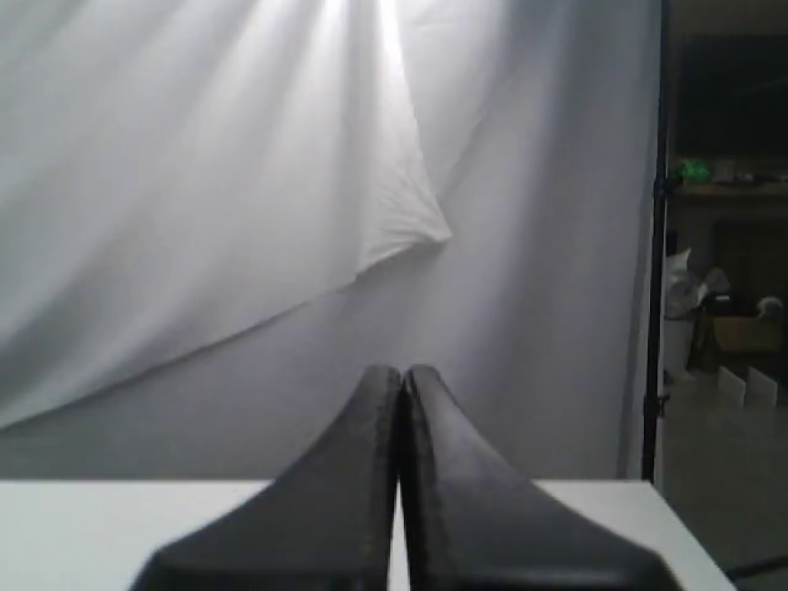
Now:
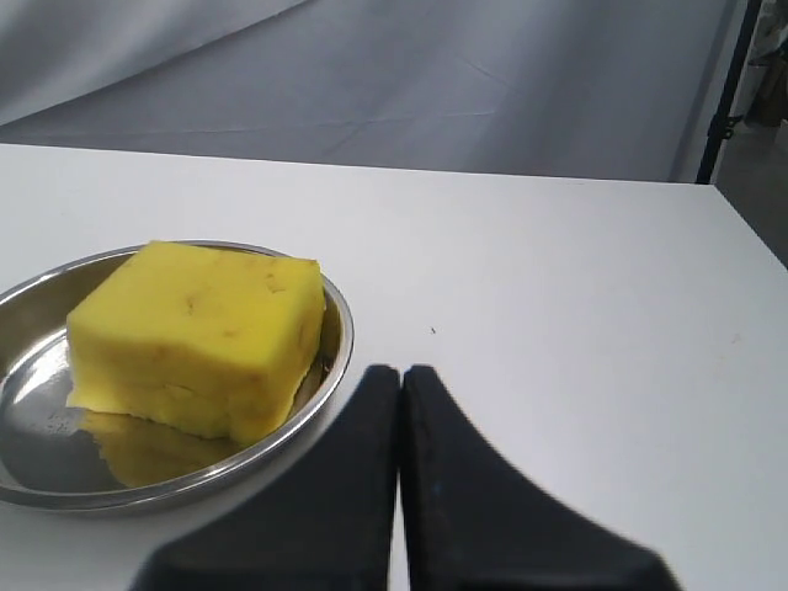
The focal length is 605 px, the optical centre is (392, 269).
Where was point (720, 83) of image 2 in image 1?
[644, 365]
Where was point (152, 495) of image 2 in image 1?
out of view
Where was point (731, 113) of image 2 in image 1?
[659, 393]
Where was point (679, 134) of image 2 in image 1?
[619, 409]
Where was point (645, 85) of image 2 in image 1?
[580, 368]
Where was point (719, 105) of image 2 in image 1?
[647, 386]
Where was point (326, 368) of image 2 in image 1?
out of view
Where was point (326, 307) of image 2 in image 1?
out of view
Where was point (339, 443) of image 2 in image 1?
on the gripper
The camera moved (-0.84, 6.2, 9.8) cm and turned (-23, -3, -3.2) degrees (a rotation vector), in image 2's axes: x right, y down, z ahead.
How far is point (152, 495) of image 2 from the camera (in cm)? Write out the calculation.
In image 1: out of view, so can't triangulate
Estimated depth: about 27.9 cm
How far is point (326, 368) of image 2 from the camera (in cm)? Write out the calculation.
In image 1: out of view, so can't triangulate
Estimated depth: about 38.2 cm
